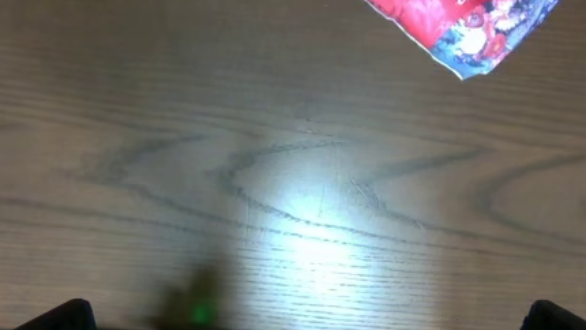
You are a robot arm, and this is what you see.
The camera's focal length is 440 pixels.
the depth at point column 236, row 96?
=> 13.1 inches
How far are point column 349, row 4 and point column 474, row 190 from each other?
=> 6.9 inches
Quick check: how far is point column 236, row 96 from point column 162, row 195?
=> 4.1 inches
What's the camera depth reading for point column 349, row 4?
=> 12.2 inches
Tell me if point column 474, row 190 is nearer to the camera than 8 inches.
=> Nope
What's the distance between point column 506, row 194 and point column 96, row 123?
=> 12.9 inches
